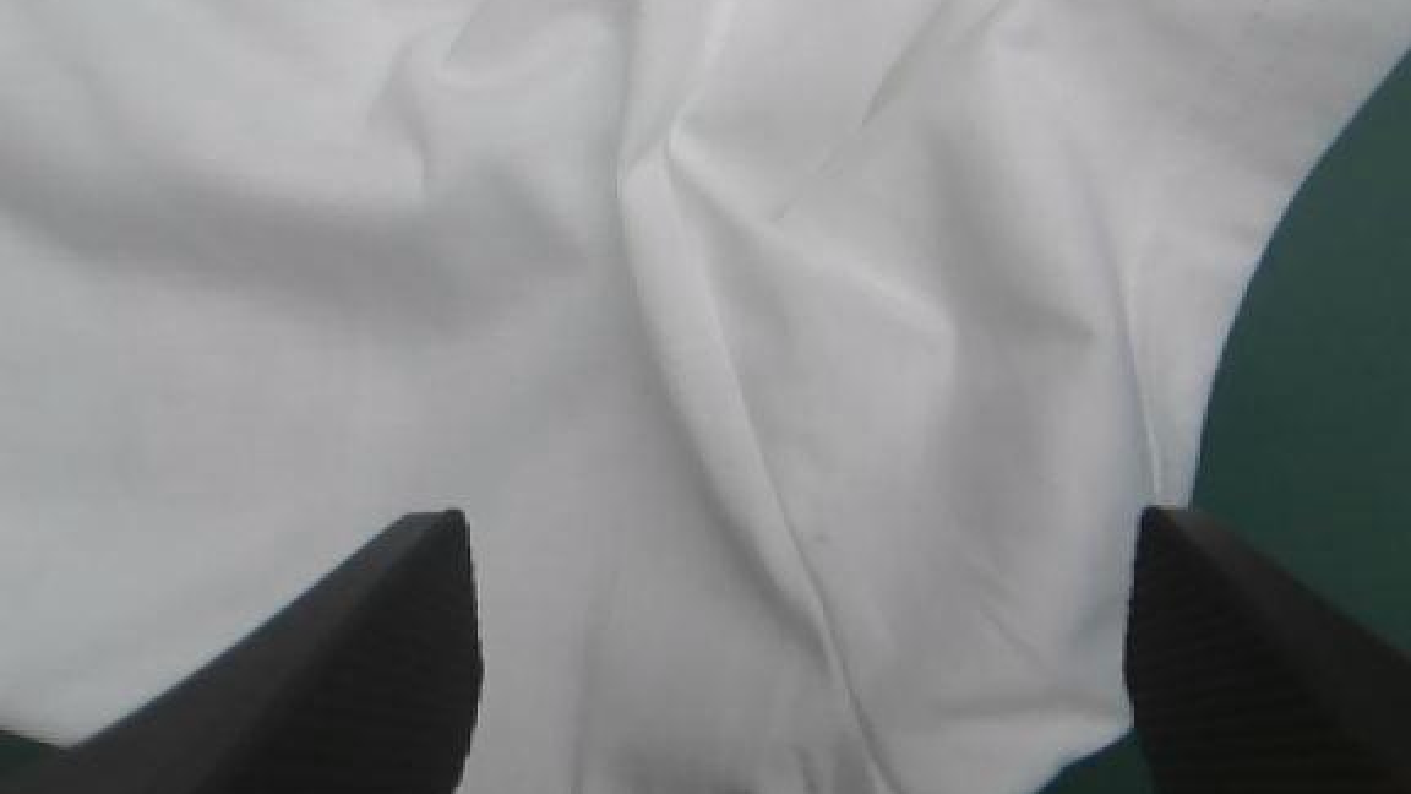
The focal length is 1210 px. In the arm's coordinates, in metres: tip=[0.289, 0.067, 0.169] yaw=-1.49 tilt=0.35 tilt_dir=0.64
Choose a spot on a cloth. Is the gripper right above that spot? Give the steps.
Cloth: pixel (726, 170)
Spot straight below the gripper: (876, 449)
Offset right in the picture: about -0.028 m
Offset up in the picture: about 0.045 m
Picture right, in the arm's axes = (cos(yaw), sin(yaw)) = (cos(-1.49), sin(-1.49)) = (0.081, -0.997)
Picture up, in the arm's axes = (-sin(yaw), cos(yaw)) = (0.997, 0.081)
Move = offset right * picture right + offset up * picture up = -0.028 * (0.081, -0.997) + 0.045 * (0.997, 0.081) = (0.043, 0.032) m
New position = tip + move = (0.289, 0.067) + (0.043, 0.032) = (0.332, 0.099) m
Length of the move = sqrt(0.043^2 + 0.032^2) = 0.054 m
Lined up (within 0.02 m)? 0.054 >= 0.02, so no
